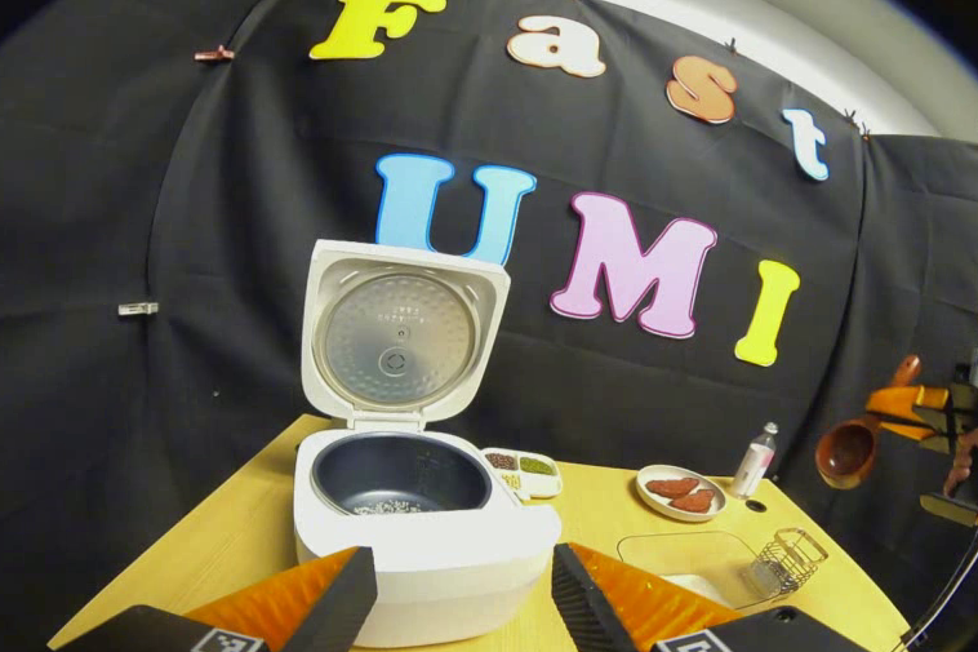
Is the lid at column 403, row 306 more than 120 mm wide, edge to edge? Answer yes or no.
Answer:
yes
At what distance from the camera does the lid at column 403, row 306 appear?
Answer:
about 463 mm
